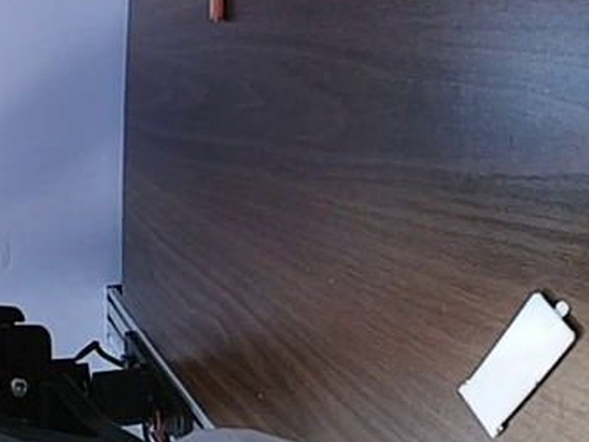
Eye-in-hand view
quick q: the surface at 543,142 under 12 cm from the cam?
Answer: no
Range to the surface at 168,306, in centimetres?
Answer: 57.0
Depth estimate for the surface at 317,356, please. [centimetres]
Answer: 34.5
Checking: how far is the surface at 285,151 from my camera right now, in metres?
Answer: 0.364
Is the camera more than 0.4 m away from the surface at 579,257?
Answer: no
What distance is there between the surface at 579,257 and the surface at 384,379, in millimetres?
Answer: 129
